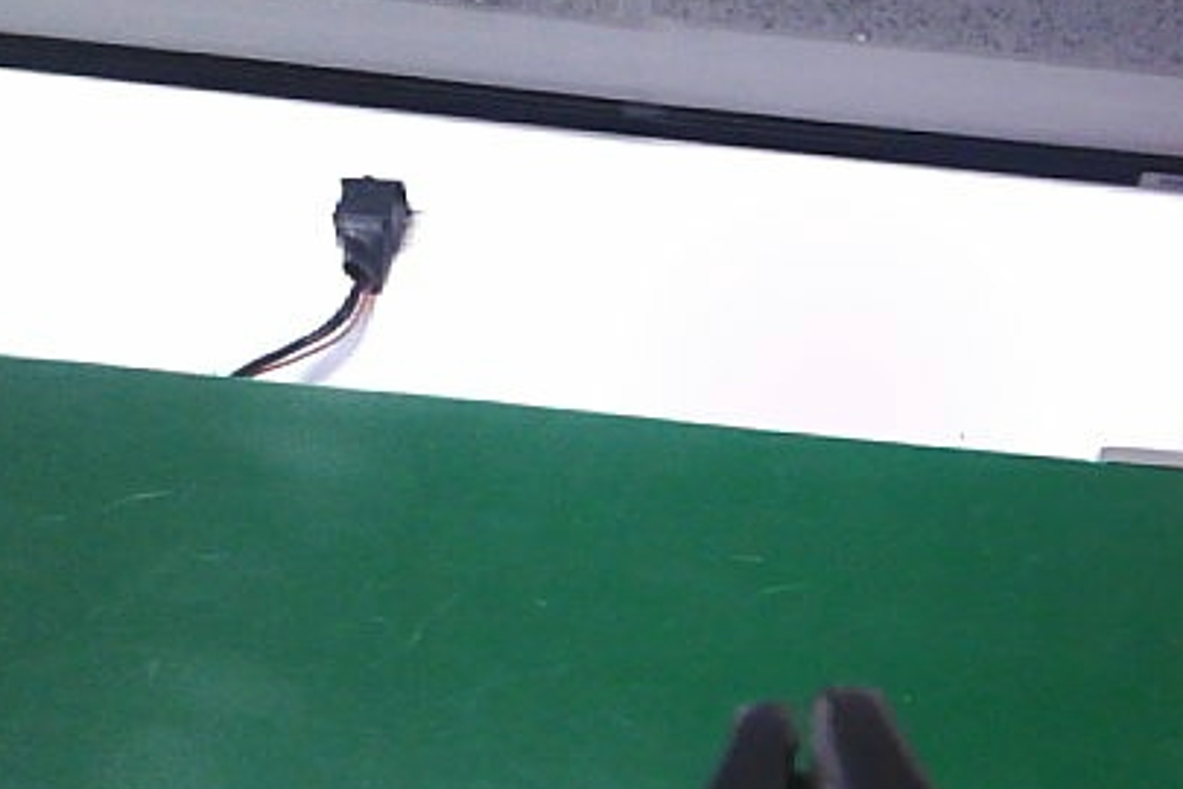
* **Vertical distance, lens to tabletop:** 347 mm
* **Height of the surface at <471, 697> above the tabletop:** 70 mm
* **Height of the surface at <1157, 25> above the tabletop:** 72 mm
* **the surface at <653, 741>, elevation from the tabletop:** 70 mm
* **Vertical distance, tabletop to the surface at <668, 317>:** 0 mm
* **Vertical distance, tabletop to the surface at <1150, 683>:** 69 mm
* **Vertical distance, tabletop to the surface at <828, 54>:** 40 mm
